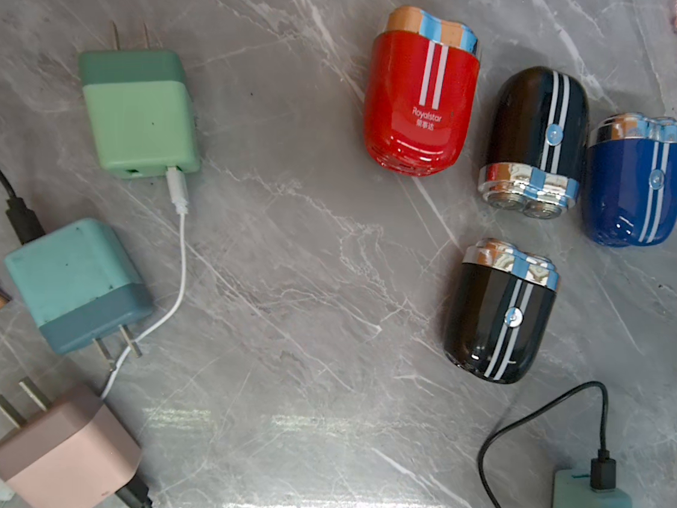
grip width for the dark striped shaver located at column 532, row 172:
5.2 centimetres
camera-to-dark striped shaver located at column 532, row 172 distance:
21.2 centimetres
